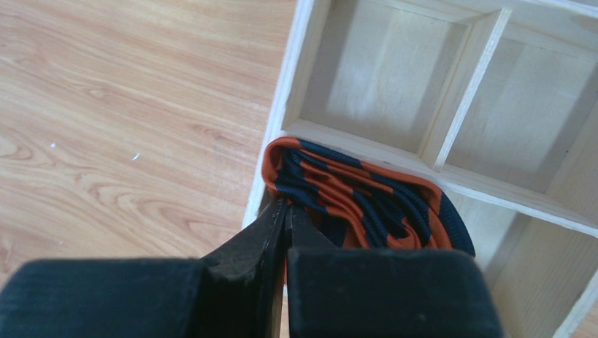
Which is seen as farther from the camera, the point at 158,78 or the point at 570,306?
the point at 158,78

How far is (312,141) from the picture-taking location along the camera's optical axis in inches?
5.31

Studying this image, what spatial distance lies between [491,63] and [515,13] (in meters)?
0.04

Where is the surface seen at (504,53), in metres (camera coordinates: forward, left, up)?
(0.160, -0.107, 0.060)

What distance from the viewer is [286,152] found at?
0.13m

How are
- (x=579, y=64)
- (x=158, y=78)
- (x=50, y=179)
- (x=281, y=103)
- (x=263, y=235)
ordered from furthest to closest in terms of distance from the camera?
(x=50, y=179) > (x=158, y=78) > (x=579, y=64) > (x=281, y=103) > (x=263, y=235)

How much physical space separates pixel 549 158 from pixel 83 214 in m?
0.31

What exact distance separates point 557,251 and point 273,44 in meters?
0.18

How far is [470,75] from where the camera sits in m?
0.14

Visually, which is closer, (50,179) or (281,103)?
(281,103)

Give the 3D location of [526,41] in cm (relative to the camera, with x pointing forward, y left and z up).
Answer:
(15.5, -11.5, 6.4)

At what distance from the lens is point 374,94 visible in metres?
0.18

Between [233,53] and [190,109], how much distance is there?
4.4 centimetres

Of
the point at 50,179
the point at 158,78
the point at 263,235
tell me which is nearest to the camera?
the point at 263,235

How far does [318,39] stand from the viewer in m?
0.16

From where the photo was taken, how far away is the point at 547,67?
6.27 inches

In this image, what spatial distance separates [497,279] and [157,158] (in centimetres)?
23.2

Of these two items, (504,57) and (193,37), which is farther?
(193,37)

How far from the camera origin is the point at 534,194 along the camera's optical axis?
0.16 m

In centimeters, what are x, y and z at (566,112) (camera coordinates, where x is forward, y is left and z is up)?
(16.3, -14.2, 3.0)

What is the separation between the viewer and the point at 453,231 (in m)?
0.13

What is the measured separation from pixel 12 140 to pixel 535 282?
346mm

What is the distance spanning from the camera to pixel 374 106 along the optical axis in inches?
6.99
